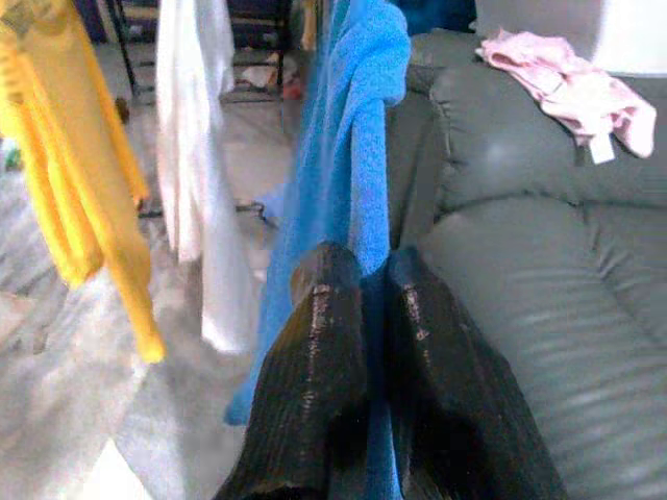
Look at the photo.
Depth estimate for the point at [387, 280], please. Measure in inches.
Approx. 3.4 inches
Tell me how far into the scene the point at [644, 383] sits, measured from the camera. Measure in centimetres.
Approx. 47.9 centimetres
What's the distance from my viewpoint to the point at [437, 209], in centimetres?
Approx. 69.6 centimetres
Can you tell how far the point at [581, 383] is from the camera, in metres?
Approx. 0.474 metres
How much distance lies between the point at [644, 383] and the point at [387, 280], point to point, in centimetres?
Approx. 54.1 centimetres
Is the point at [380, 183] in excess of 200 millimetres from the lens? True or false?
False
